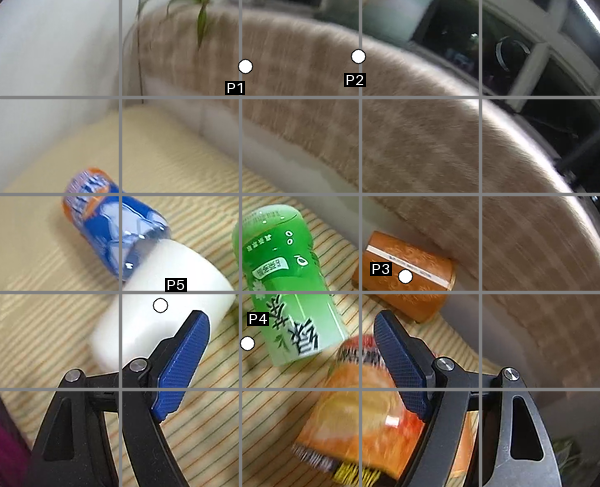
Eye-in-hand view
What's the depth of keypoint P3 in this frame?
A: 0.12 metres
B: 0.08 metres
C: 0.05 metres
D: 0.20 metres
D
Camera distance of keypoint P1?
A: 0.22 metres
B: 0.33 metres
A
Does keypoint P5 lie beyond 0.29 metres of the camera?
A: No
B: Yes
A
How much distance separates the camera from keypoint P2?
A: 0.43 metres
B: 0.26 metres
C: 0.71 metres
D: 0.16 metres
D
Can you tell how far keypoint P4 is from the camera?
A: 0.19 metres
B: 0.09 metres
A
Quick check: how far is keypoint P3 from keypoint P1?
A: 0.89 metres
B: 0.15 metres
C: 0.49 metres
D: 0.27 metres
D
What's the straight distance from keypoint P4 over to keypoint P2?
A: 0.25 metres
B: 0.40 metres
A
